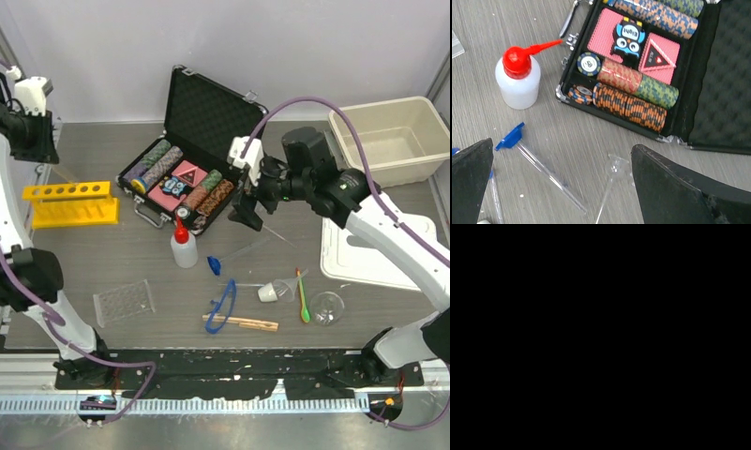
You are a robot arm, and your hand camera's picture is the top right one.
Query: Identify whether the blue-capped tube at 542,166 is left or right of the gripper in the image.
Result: left
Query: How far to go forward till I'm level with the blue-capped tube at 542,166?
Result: 11.1 cm
